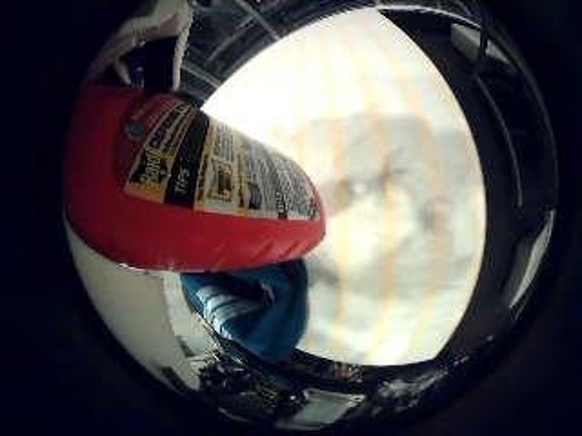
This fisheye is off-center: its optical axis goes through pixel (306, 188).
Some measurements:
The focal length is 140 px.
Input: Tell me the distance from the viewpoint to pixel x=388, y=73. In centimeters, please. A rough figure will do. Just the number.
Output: 19
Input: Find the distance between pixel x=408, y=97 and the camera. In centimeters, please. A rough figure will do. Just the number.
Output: 16
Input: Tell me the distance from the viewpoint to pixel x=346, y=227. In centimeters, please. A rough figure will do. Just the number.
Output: 18
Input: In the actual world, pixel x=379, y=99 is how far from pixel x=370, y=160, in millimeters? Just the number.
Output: 111
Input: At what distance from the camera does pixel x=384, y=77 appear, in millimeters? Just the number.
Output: 188
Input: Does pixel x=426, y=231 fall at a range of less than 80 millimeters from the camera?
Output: Nope
